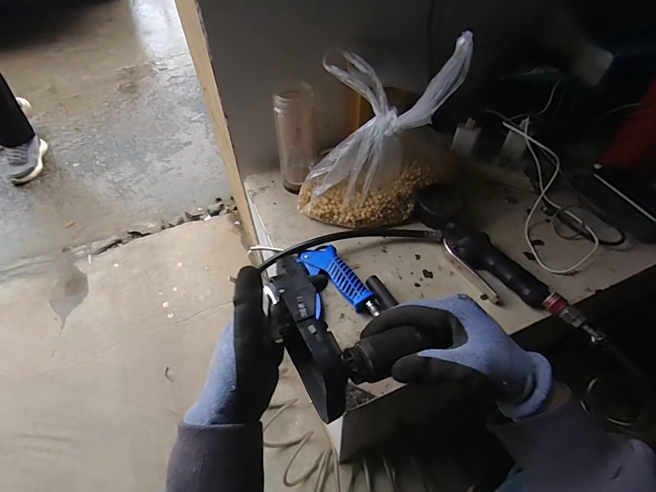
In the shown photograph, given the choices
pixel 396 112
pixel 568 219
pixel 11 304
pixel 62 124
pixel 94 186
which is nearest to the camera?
pixel 396 112

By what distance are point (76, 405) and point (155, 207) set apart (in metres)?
0.677

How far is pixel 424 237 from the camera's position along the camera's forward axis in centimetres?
56.4

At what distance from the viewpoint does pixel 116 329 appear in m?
0.950

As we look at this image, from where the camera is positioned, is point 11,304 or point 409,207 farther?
point 11,304

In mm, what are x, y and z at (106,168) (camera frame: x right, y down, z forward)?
(-886, -311, 1419)

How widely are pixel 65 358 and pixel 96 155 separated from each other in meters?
0.912

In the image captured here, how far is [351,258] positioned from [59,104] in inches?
72.73

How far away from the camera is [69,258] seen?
1101 millimetres

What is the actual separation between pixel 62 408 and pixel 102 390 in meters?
0.090

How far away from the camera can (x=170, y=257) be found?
3.602 feet

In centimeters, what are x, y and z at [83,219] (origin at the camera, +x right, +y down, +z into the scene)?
(-85.9, -9.3, 125.0)

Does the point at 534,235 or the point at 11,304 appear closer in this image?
the point at 534,235

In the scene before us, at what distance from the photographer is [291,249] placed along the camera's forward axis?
0.540 m

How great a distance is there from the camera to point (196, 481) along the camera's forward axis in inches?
10.04

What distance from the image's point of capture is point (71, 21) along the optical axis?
2150 mm

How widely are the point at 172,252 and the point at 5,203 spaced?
0.743m

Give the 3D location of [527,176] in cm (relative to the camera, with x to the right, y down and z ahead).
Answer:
(34.4, -12.1, 61.4)

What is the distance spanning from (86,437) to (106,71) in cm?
181.7

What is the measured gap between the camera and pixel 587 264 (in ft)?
1.737

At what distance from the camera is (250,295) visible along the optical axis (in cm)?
28.1

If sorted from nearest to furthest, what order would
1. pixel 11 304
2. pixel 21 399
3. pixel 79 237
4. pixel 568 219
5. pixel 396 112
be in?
pixel 396 112, pixel 568 219, pixel 21 399, pixel 11 304, pixel 79 237

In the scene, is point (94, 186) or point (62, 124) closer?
point (94, 186)
